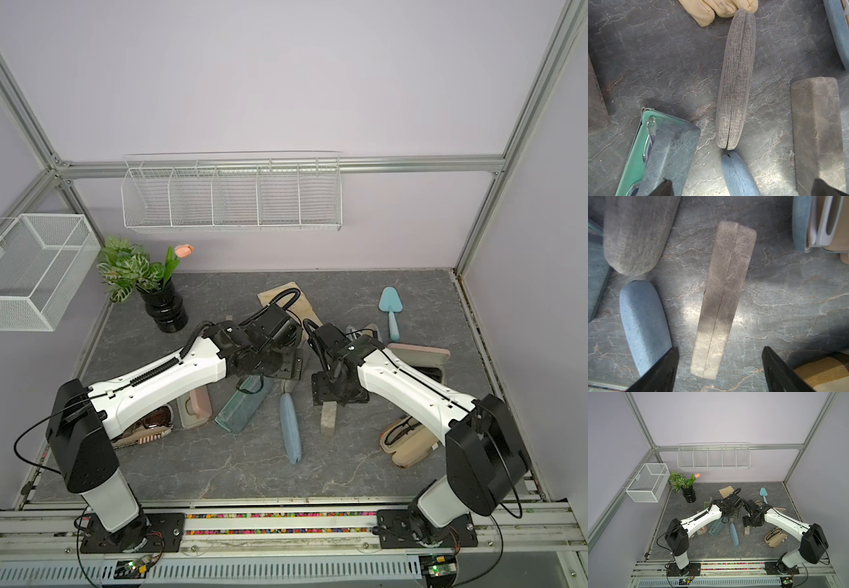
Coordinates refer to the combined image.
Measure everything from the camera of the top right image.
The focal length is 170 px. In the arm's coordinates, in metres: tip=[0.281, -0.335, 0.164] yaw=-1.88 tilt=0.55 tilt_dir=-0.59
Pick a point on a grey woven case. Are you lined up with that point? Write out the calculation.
Grey woven case: at (736, 77)
Going straight down, the gripper lands at: (724, 147)
Offset right in the image ≈ 0.012 m
Offset up in the image ≈ 0.074 m
Image right, in the arm's axes = (cos(yaw), sin(yaw)) = (cos(-1.88), sin(-1.88)) = (-0.304, -0.953)
Image up, in the arm's axes = (-sin(yaw), cos(yaw)) = (0.953, -0.304)
Move = offset right × image right + offset up × image up = 0.012 × (-0.304, -0.953) + 0.074 × (0.953, -0.304) = (0.067, -0.034) m
Target = tip + move = (0.281, -0.335) + (0.067, -0.034) = (0.348, -0.369) m
Distance to move = √(0.067² + (-0.034)²) = 0.075 m
Lined up (within 0.02 m)? 0.075 ≥ 0.02, so no
